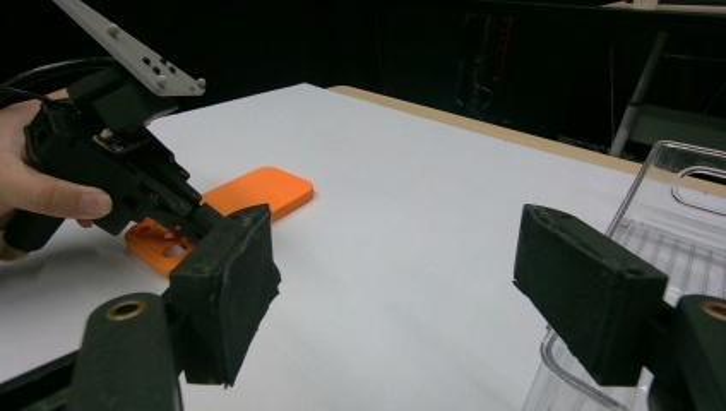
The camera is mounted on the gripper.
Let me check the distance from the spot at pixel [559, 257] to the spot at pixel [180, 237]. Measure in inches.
10.6 inches.
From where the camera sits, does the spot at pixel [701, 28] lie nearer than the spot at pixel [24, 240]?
Nope.
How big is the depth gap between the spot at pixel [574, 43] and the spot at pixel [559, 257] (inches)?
54.0 inches.
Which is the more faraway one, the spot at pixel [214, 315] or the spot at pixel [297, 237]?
The spot at pixel [297, 237].
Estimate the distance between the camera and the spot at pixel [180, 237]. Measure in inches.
11.0 inches.
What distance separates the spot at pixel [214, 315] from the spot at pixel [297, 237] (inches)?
9.5 inches.
